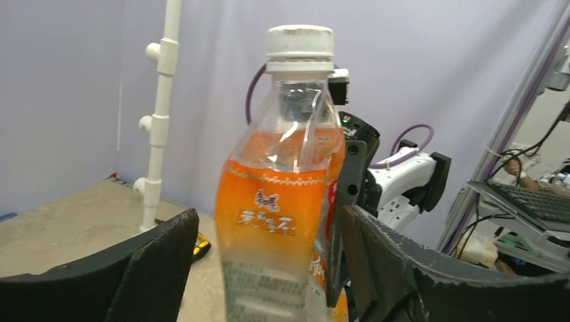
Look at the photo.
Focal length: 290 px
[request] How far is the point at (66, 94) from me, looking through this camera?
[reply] 0.739 metres
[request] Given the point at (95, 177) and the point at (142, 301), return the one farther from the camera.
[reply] The point at (95, 177)
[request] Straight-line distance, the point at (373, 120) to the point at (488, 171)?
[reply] 0.288 metres
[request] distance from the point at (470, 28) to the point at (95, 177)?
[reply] 1.096 metres
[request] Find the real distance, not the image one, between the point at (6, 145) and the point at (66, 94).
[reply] 0.178 metres
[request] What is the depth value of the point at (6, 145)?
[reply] 0.644 metres
